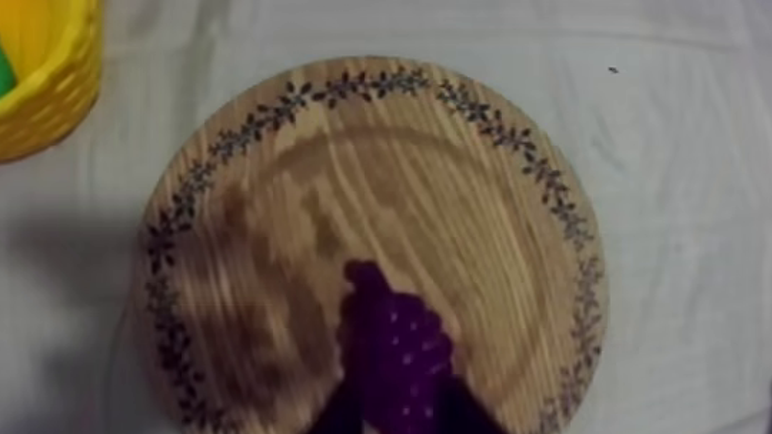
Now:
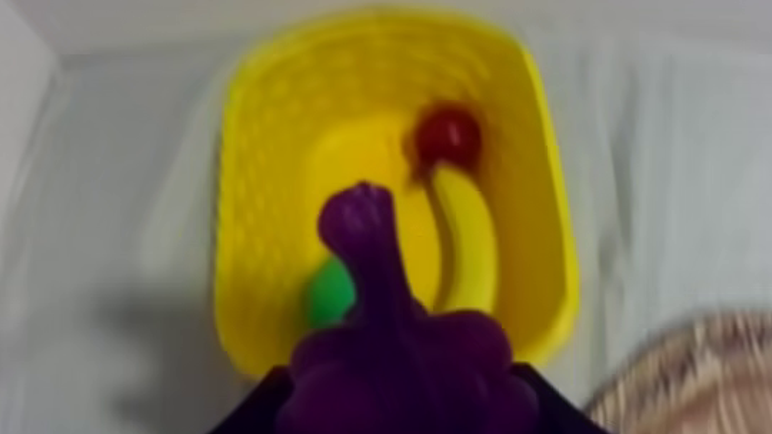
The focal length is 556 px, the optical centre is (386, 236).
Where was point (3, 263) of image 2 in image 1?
out of view
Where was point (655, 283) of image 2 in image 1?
[248, 33]
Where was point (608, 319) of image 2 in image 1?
[192, 71]
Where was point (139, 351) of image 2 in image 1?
out of view
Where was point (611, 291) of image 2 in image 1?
[197, 45]
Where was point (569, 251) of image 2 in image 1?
out of view
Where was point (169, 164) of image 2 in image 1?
out of view
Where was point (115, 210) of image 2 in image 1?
out of view
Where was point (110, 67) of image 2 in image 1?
out of view
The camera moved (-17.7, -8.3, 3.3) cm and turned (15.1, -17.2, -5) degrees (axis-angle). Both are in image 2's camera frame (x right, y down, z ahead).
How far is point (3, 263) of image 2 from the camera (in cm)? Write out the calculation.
In image 1: out of view, so can't triangulate
Depth by eye ≈ 42.4 cm
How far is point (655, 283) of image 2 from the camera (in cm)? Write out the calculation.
In image 1: (248, 33)
Lens distortion: too large to triangulate
Depth by eye ≈ 38.7 cm
